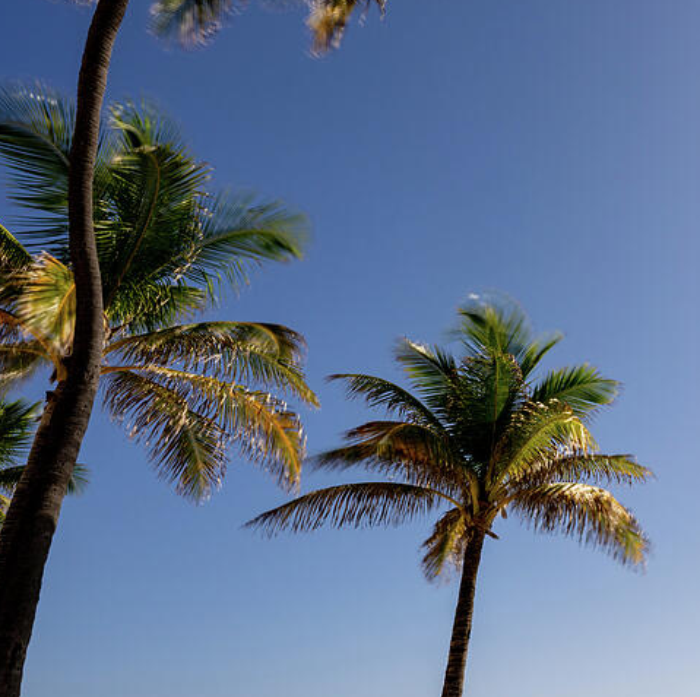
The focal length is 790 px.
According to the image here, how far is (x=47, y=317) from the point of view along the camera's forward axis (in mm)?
6879

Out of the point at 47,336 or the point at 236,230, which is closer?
the point at 47,336

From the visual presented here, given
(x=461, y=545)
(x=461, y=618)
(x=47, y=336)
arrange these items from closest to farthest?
(x=47, y=336)
(x=461, y=618)
(x=461, y=545)

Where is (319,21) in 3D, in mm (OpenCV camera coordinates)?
(-365, -4300, 11012)

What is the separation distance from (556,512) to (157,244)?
21.4 feet

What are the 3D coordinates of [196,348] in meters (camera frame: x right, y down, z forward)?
(-1.89, 0.04, 10.13)

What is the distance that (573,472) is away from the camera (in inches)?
444

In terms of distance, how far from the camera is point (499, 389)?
10.7 m

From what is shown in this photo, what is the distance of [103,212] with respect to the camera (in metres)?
10.5

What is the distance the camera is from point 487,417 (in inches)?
425

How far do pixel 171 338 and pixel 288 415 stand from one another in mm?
1740

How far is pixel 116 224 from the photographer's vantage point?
10491mm

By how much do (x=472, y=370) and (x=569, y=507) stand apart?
7.82ft

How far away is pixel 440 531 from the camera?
12742 millimetres

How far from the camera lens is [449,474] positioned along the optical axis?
429 inches

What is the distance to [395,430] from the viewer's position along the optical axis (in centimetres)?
1089

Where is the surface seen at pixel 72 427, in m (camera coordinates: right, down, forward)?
(-2.58, 0.77, 7.60)

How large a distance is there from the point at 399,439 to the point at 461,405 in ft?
3.28

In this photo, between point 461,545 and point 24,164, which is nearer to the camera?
point 24,164

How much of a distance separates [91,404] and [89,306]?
3.07 ft

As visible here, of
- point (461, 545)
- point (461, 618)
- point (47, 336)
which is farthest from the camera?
point (461, 545)

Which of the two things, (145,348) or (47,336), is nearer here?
(47,336)

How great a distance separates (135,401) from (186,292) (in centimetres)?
160
